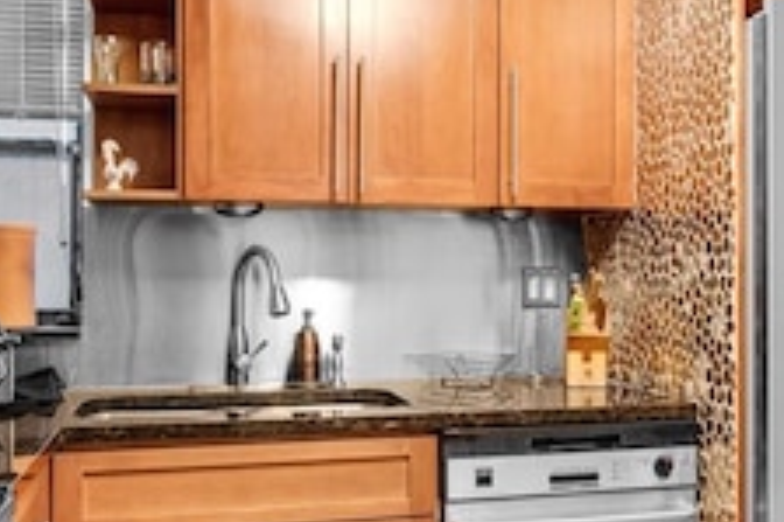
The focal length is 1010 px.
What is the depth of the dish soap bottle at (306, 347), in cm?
298.6
